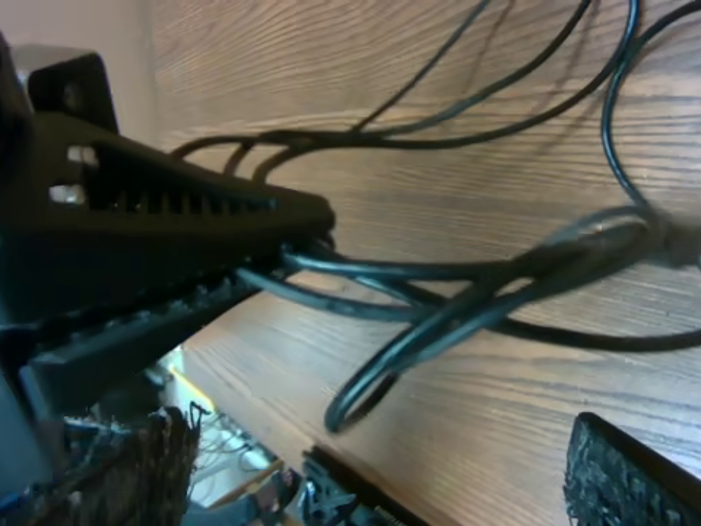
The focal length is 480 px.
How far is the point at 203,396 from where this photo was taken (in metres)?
0.822

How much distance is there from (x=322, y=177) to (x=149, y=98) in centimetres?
47.5

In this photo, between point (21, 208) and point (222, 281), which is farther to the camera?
point (222, 281)

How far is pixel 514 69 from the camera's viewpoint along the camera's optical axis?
295mm

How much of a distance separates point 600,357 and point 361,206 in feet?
0.773

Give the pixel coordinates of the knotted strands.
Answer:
(538, 271)

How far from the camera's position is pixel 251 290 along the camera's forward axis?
125mm

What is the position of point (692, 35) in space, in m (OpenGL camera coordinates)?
(0.170, 0.113, -0.220)

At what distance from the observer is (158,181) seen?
131mm

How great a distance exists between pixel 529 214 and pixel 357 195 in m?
0.173

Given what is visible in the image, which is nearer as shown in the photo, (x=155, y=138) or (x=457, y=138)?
(x=457, y=138)

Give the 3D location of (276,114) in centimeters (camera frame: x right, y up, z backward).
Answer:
(-7.8, 15.9, -51.6)

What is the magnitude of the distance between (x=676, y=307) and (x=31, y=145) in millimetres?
287

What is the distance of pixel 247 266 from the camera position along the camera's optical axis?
0.393ft

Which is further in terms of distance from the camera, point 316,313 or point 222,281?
point 316,313

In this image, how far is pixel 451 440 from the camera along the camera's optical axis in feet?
1.282

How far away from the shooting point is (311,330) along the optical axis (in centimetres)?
52.8

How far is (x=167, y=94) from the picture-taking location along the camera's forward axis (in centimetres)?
74.0
